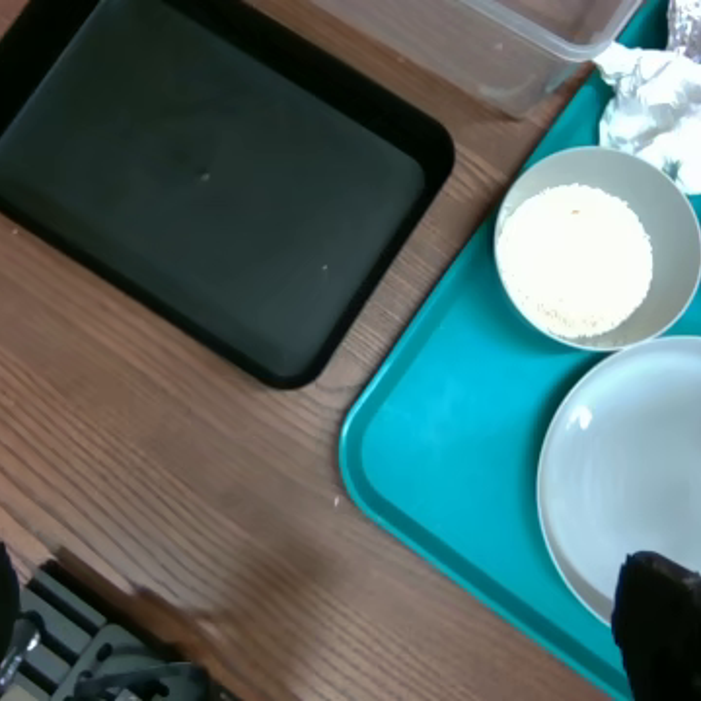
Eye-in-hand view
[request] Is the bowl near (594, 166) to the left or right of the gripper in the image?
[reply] Right
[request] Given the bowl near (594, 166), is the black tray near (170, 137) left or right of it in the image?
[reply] Left
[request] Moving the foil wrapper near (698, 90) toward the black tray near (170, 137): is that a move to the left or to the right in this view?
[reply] Left
